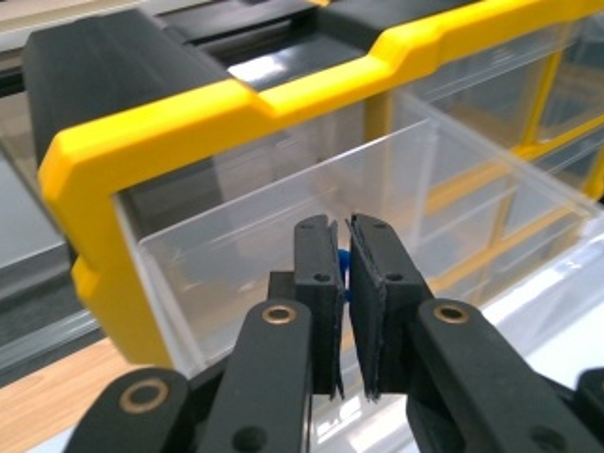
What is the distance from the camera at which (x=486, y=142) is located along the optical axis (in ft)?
0.463

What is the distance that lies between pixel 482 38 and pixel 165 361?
0.201 meters

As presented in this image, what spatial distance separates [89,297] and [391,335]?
0.112 m

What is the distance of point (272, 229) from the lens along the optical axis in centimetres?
14.3

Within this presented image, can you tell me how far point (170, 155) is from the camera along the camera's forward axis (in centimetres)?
13.0

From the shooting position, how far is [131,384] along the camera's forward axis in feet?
0.192

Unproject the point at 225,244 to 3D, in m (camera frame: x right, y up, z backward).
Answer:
(-0.025, -0.006, -0.136)

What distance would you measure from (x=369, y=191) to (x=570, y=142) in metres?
0.212

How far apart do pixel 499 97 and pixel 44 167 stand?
221 mm

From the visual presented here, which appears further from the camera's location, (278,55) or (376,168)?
(278,55)

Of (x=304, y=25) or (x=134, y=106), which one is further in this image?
(x=304, y=25)

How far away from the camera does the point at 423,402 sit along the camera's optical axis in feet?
0.239

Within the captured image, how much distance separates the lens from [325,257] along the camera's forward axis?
8.9 centimetres

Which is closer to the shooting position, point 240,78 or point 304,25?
point 240,78

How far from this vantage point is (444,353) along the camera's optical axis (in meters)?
0.062

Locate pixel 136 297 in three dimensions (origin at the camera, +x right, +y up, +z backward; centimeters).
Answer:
(-6.2, -2.7, -15.3)

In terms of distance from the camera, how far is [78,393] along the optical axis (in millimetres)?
418

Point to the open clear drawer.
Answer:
(274, 234)
